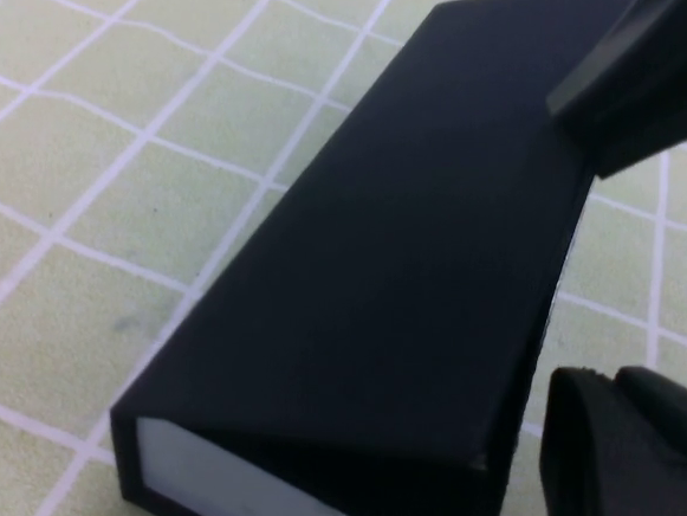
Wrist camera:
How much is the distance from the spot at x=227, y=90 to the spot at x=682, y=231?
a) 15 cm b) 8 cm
a

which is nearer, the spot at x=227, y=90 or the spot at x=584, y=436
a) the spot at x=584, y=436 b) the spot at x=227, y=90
a

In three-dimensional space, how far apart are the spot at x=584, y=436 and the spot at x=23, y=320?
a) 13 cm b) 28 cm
a

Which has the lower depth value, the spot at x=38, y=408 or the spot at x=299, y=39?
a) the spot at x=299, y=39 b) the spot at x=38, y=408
b

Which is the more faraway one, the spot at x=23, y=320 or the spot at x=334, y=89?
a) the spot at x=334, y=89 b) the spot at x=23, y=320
a

